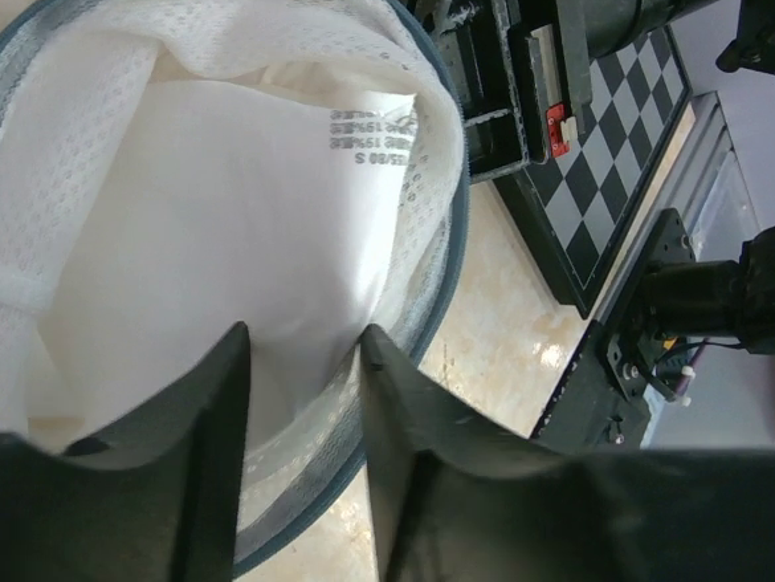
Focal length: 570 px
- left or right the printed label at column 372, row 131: right
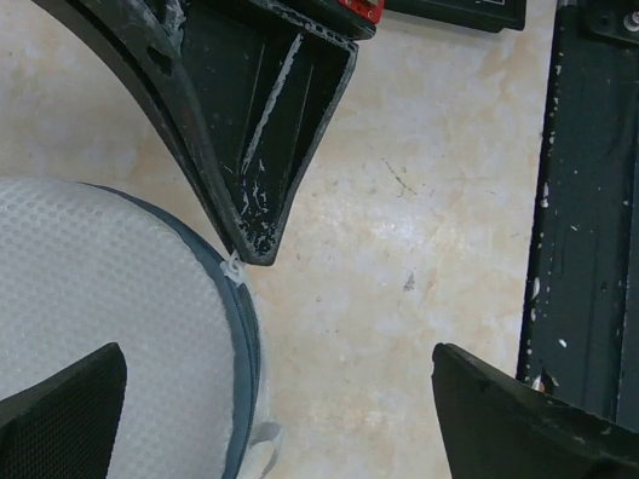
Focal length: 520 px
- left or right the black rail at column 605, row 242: right
